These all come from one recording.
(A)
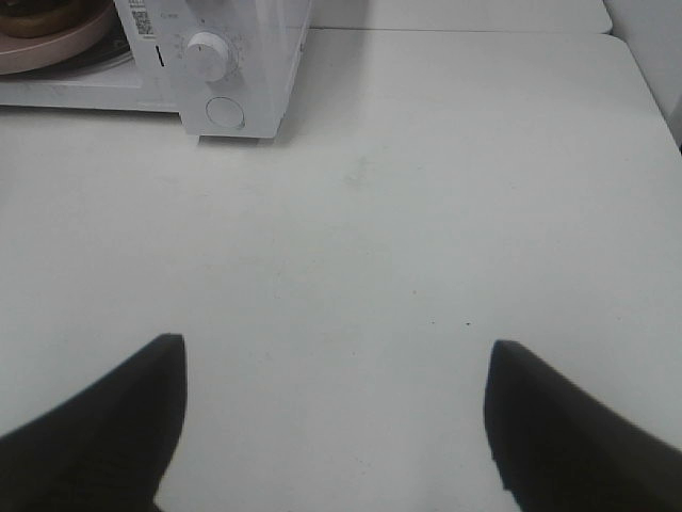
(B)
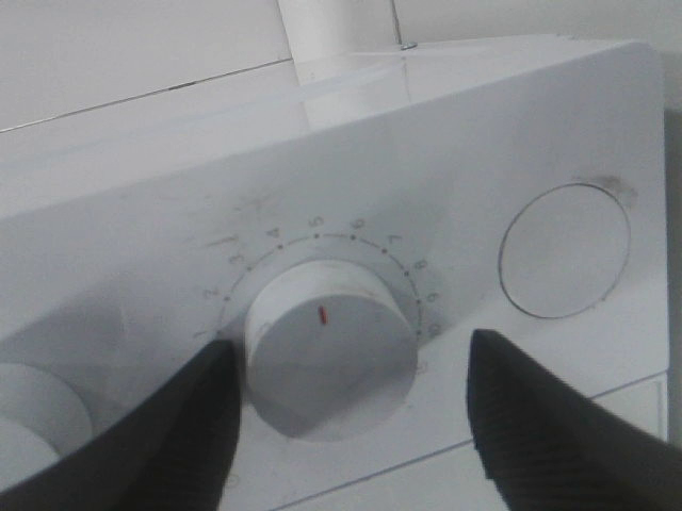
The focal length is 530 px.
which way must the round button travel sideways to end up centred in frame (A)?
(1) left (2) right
2

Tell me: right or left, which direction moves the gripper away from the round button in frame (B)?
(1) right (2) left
2

